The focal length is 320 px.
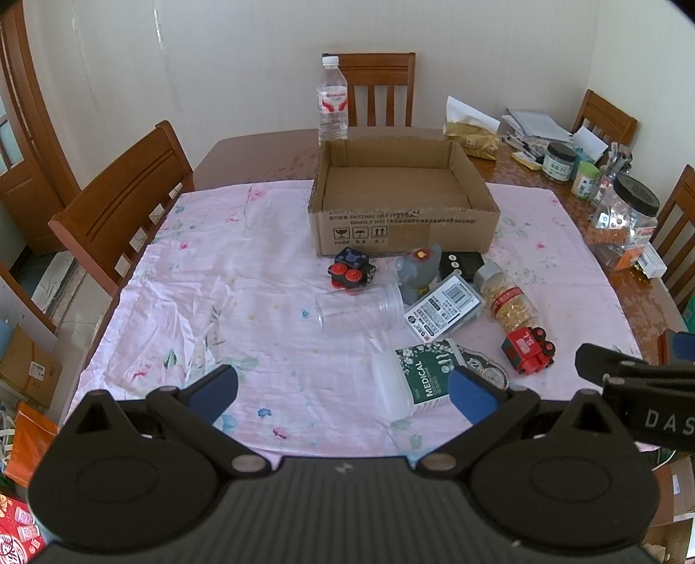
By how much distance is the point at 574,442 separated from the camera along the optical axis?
55 millimetres

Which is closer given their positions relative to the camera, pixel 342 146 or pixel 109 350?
pixel 109 350

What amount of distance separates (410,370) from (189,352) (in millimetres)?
253

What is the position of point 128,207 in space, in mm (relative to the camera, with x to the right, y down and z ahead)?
(-440, -174, 541)

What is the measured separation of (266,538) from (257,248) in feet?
1.482

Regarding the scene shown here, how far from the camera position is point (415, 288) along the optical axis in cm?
36.6

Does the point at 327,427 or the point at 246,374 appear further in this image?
the point at 246,374

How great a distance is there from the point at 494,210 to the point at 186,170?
676 millimetres

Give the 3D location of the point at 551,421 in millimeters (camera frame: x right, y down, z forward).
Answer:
(63, 40, 78)

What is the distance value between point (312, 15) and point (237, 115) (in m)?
0.590

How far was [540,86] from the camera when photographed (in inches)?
44.26

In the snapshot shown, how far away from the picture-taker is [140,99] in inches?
46.01

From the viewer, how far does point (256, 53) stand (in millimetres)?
1085

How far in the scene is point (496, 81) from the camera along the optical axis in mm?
1149

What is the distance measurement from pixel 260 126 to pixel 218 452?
62.23 inches

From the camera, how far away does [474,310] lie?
33.7 centimetres

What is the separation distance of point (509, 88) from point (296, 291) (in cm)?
148.9

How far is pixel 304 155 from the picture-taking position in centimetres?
67.2

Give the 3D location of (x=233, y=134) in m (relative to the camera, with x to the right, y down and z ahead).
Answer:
(-0.539, -0.766, 1.380)

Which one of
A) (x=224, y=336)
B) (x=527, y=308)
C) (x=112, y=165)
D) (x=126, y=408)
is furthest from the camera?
(x=112, y=165)

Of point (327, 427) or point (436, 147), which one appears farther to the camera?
point (436, 147)

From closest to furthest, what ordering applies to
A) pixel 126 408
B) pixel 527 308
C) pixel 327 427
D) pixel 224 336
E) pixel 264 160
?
pixel 126 408 → pixel 327 427 → pixel 527 308 → pixel 224 336 → pixel 264 160

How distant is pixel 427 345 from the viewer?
304mm
